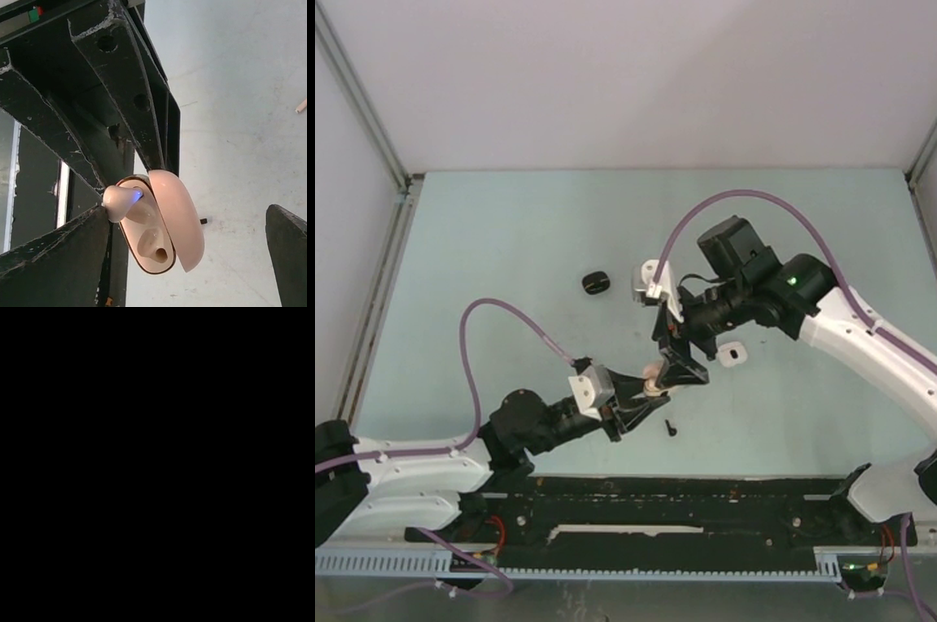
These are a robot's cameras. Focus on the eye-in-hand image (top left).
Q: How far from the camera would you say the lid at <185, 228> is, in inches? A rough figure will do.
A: 6 in.
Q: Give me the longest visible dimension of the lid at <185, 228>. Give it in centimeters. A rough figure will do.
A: 5 cm.
